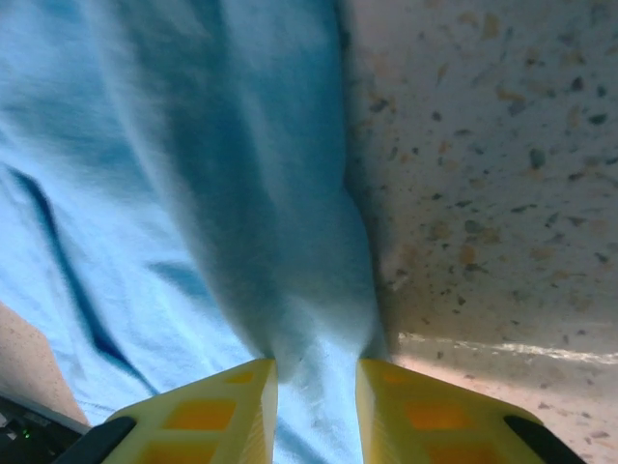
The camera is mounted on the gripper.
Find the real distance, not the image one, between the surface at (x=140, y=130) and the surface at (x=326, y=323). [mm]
The distance from the surface at (x=140, y=130) to the surface at (x=326, y=323) is 60 mm.
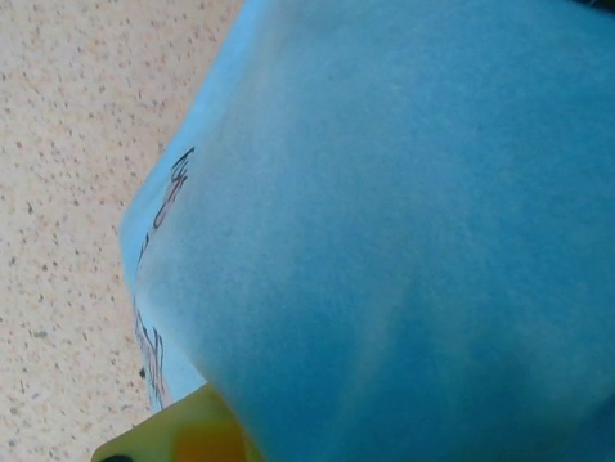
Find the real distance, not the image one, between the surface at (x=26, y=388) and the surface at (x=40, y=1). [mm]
The distance from the surface at (x=26, y=388) to the surface at (x=40, y=1) is 240 mm.
